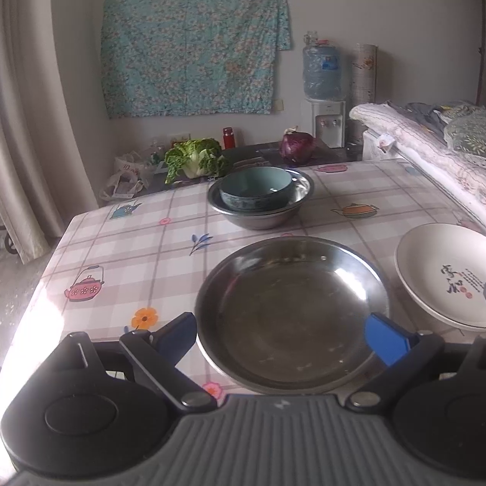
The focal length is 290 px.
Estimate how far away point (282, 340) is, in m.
0.281
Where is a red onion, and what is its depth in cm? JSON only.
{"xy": [298, 144], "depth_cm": 70.2}
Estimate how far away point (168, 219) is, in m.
0.480
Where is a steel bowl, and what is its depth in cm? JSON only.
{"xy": [283, 308], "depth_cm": 31.4}
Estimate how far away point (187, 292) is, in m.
0.342
